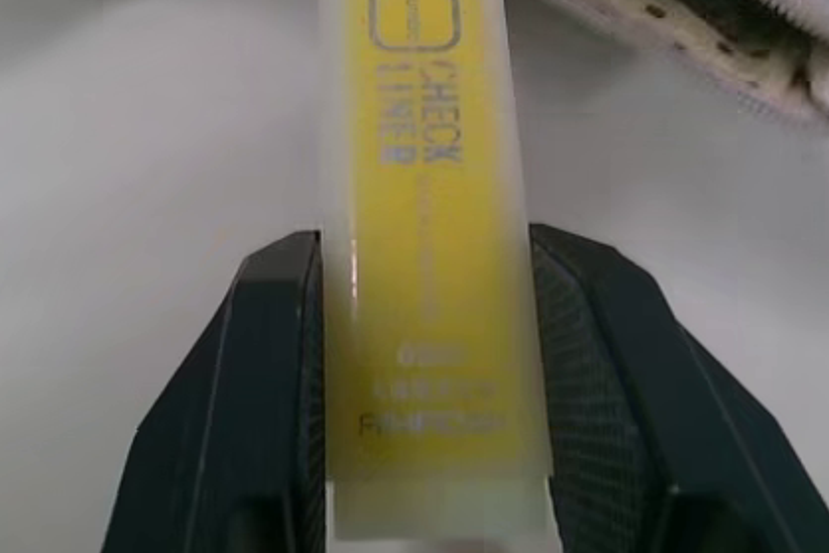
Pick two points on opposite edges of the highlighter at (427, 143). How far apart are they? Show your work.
Actual size ≈ 2.3 cm
Edges: (325, 146), (517, 141)
Size in pixels = √((517 - 325)² + (146 - 141)²) = 192 px
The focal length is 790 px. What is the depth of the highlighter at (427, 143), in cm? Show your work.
Distance from the camera = focal length · actual size / size in pixels = 790 · 2.3 / 192 = 9.5 cm
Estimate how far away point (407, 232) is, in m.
0.088
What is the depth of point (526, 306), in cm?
8.5
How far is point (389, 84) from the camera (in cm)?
9.5
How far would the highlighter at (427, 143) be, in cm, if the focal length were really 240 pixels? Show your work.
Distance from the camera = focal length · actual size / size in pixels = 240 · 2.3 / 192 = 2.9 cm
